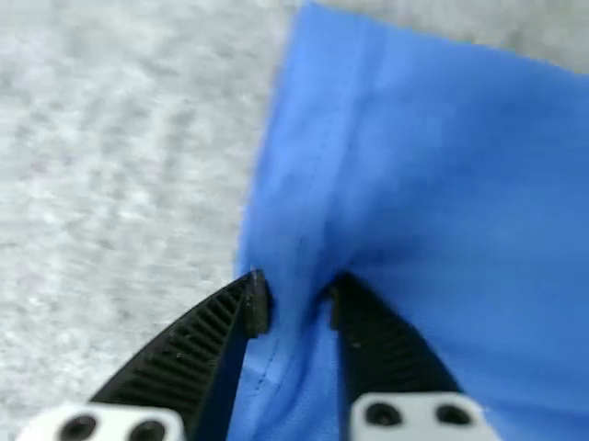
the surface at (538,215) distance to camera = 0.111 m
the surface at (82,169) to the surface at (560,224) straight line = 0.125 m
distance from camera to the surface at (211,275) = 0.119 m
